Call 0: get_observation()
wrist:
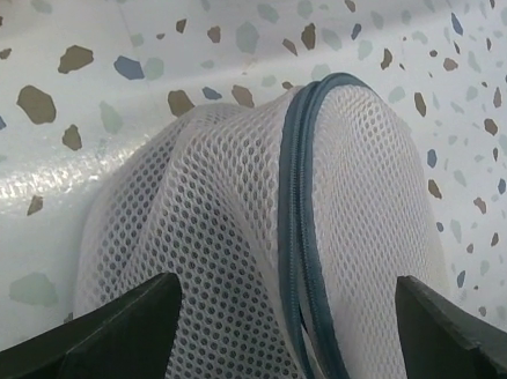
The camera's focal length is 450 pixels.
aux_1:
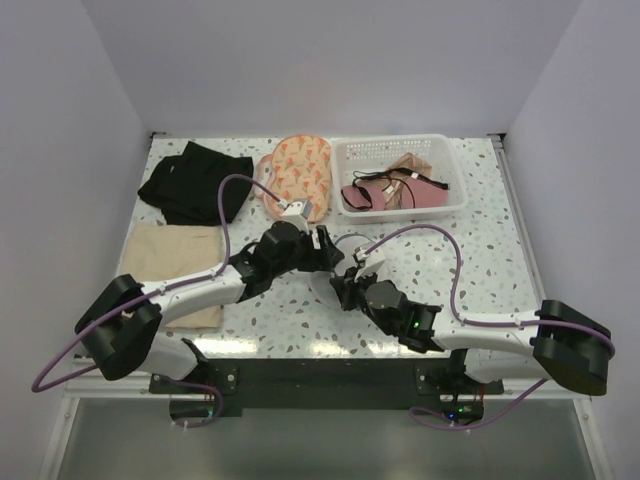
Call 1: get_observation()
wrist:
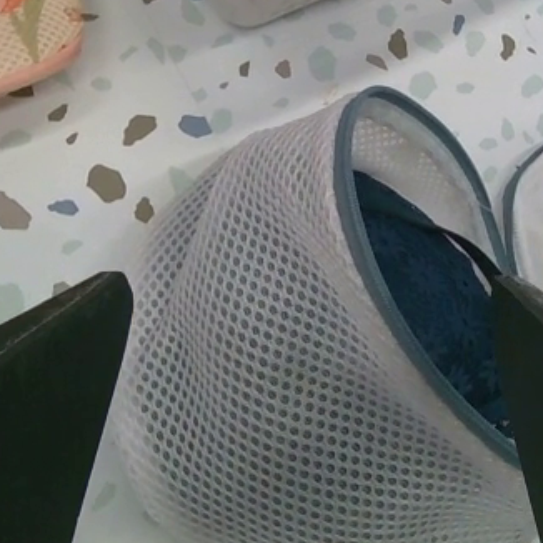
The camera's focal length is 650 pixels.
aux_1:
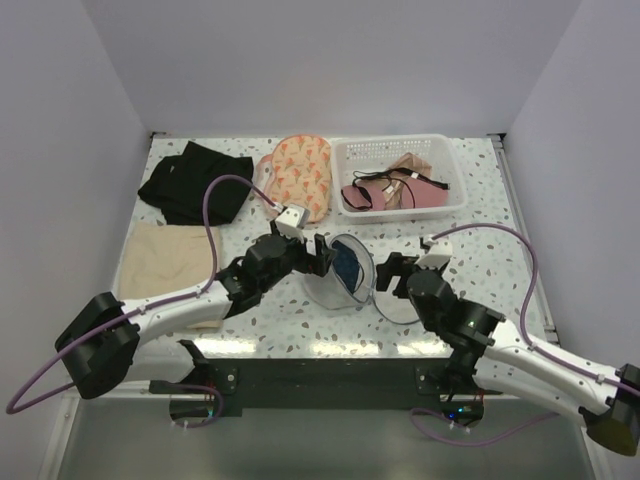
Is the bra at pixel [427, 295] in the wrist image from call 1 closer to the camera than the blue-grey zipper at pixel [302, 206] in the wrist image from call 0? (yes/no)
no

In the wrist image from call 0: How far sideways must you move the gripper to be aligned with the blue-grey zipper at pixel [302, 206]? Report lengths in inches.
right 0.2 in

